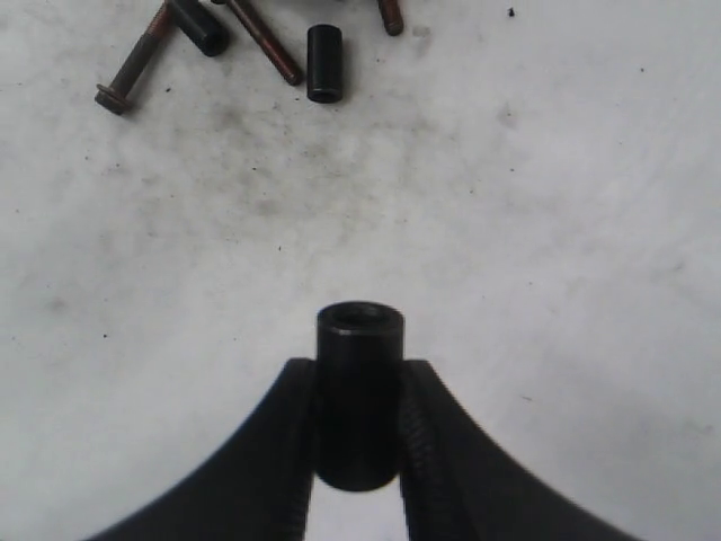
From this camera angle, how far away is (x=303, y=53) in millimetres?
294

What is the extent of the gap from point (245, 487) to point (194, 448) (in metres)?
0.233

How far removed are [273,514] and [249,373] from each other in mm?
222

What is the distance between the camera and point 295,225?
283 mm

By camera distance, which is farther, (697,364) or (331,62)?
(331,62)

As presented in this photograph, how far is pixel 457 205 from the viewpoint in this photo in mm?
264

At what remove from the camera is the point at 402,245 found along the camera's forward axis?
268 millimetres

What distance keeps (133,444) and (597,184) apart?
0.262 metres

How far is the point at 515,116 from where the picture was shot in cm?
26.3

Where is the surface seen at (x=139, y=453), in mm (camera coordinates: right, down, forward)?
(-115, 107, 287)

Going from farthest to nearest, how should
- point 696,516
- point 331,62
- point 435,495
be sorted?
1. point 331,62
2. point 696,516
3. point 435,495

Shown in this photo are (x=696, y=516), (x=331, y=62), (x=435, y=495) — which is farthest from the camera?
(x=331, y=62)

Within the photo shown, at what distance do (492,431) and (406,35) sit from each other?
19.5 centimetres

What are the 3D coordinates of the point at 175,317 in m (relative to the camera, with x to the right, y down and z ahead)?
(-0.098, 0.038, 0.292)

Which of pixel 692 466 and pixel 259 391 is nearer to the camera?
pixel 692 466

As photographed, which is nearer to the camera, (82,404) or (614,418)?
(614,418)

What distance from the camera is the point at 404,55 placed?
28.0cm

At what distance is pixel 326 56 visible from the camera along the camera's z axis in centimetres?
27.4

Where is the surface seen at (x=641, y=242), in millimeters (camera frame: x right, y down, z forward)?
(122, -1, 243)

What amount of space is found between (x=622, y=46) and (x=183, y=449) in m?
0.287

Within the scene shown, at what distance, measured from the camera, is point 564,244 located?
0.251 m

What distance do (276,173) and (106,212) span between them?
4.00 inches

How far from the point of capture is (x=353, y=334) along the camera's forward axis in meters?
0.104
